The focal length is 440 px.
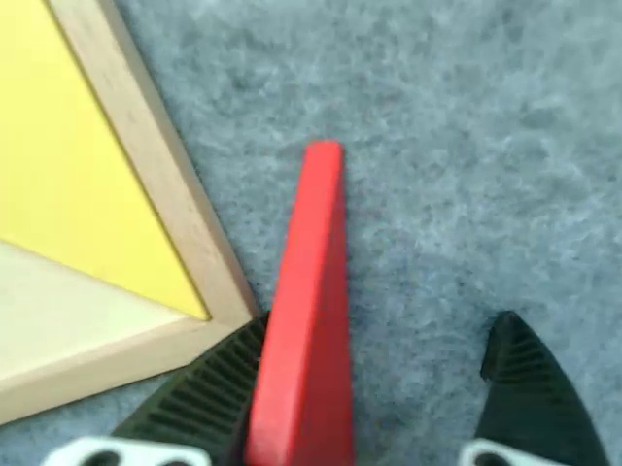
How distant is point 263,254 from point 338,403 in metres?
0.041

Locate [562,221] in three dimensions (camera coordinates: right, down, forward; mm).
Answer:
(56, -3, 103)

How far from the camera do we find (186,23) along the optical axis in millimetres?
94

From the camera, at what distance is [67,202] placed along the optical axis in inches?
3.92

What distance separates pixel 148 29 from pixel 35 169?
4.0cm

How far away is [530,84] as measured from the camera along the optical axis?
0.093 m

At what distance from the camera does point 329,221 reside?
3.67 inches

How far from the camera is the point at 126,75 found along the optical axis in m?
0.090

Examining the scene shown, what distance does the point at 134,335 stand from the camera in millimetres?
116

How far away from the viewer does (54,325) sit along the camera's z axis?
0.390 feet

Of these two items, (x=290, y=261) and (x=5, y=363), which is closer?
(x=290, y=261)

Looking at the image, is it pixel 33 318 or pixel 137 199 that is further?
pixel 33 318

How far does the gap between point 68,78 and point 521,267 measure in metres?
0.110

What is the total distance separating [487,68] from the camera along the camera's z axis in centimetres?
9.3

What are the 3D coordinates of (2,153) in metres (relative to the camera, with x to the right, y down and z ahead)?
(-0.071, -0.018, 0.096)

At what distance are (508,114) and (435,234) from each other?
31 mm

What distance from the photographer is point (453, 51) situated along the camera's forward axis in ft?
0.303

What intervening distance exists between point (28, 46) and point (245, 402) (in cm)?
8.4

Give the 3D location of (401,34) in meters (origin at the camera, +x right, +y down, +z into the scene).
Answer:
(0.017, -0.042, 0.092)

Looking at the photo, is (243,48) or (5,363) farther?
(5,363)

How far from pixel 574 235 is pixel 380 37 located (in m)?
0.064
